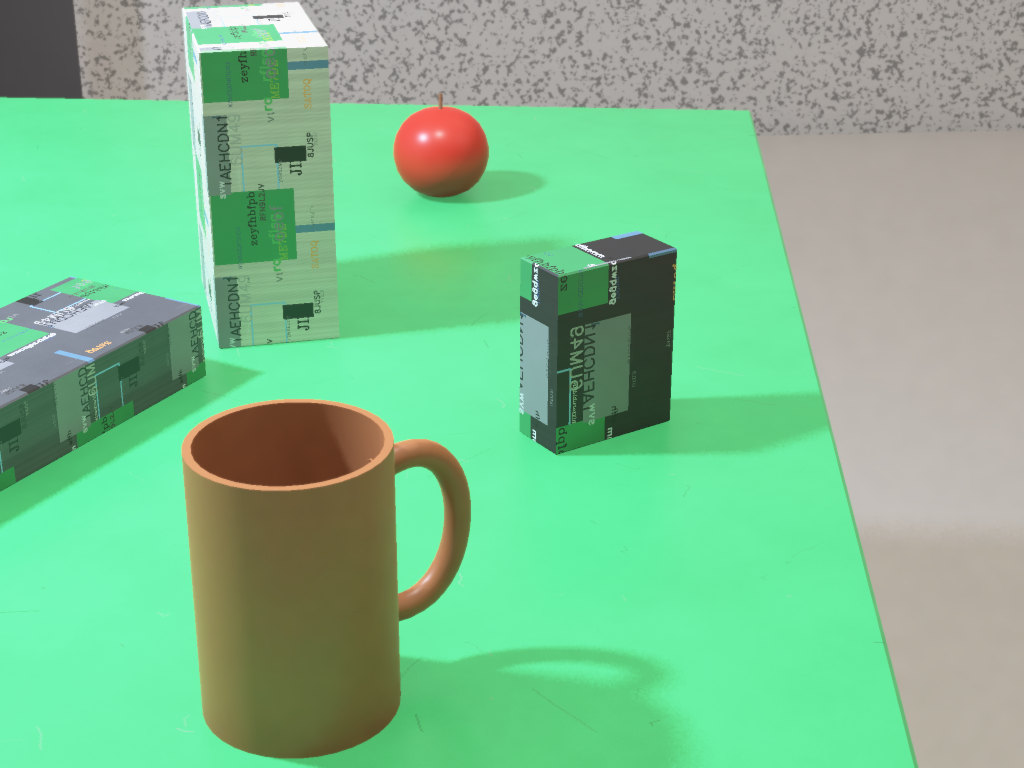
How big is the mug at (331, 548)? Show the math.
True span ~ 11.9 cm
Endpoints: (319, 400), (348, 748)
Apparent span = sqrt((348 - 319)**2 + (748 - 400)**2) = 349 px
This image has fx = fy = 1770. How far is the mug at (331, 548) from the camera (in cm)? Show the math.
Depth = focal length * true span / apparent span = 1770 * 11.9 / 349 = 60.4 cm
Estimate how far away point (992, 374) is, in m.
2.540
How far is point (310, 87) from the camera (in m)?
0.872
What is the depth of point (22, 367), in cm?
79.6
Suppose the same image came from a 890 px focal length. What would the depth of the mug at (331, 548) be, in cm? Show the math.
Depth = focal length * true span / apparent span = 890 * 11.9 / 349 = 30.3 cm
